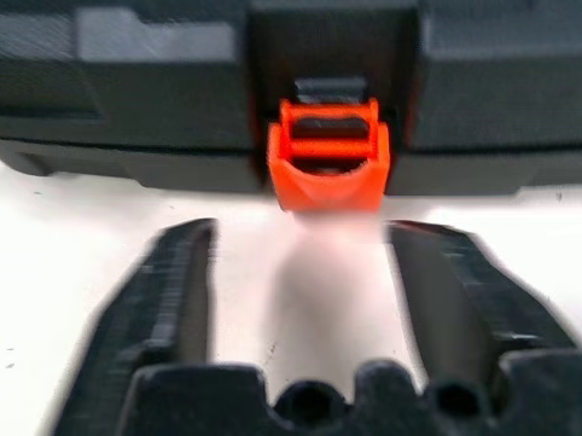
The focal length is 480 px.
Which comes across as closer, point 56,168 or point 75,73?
point 75,73

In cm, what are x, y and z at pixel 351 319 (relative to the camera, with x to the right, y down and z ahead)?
(1.7, 2.8, 13.2)

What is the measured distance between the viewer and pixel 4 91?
4.71 inches

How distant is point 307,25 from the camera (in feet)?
0.35

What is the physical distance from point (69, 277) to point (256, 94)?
77mm

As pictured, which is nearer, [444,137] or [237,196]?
[444,137]

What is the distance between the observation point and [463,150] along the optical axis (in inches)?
4.64

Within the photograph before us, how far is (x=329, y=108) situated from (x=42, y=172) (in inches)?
3.88

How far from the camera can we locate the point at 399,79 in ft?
0.37

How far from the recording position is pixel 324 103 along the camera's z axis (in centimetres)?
11.7

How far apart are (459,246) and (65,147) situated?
0.356ft

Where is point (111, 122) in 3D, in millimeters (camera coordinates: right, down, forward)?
(-46, -25, 120)

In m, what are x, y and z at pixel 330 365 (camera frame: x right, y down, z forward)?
(0.010, 0.039, 0.127)

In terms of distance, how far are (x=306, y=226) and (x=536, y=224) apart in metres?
0.07

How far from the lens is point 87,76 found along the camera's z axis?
0.359 ft

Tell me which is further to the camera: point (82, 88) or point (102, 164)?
point (102, 164)

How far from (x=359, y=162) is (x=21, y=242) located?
104 millimetres

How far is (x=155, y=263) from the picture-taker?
80 mm

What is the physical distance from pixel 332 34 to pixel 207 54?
2.8 centimetres

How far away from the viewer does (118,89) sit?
0.365 feet

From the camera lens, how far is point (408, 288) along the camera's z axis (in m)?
0.11
